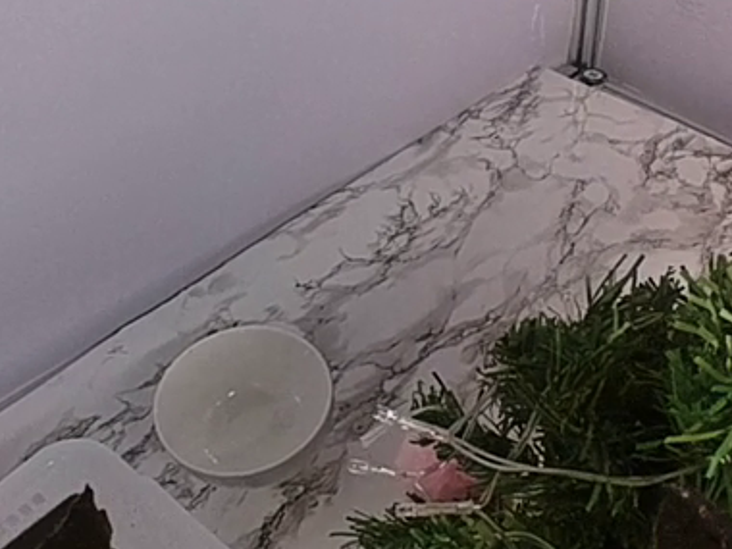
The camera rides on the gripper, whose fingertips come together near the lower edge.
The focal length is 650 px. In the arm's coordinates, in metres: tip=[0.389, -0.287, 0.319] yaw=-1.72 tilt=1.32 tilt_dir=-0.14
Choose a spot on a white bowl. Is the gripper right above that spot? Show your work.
White bowl: pixel (243, 397)
Going straight down, the gripper lands: below the image
Gap right in the image ≈ -0.109 m
Gap up in the image ≈ 0.216 m
Image right, in the arm's axes = (cos(yaw), sin(yaw)) = (cos(-1.72), sin(-1.72)) = (-0.149, -0.989)
Image up, in the arm's axes = (-sin(yaw), cos(yaw)) = (0.989, -0.149)
Move = gap right * image right + gap up * image up = -0.109 * (-0.149, -0.989) + 0.216 * (0.989, -0.149) = (0.230, 0.076) m
Goal = tip + move = (0.389, -0.287) + (0.230, 0.076) = (0.619, -0.211) m
Distance to move = sqrt(0.230^2 + 0.076^2) = 0.242 m
Lined up (within 0.02 m)? 0.242 >= 0.02, so no
